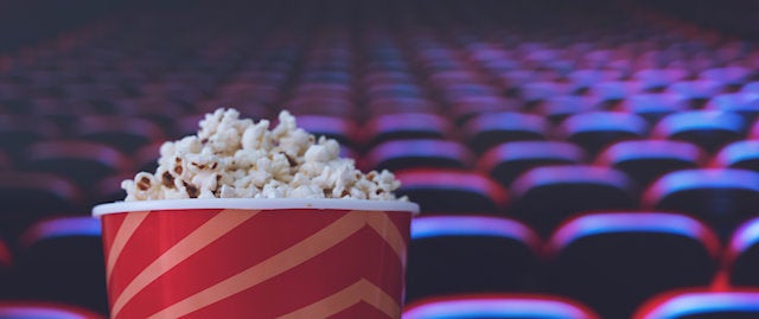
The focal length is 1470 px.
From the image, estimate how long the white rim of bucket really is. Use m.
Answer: 0.177 m
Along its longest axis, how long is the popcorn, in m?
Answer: 0.155 m
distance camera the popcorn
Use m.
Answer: 0.845 m
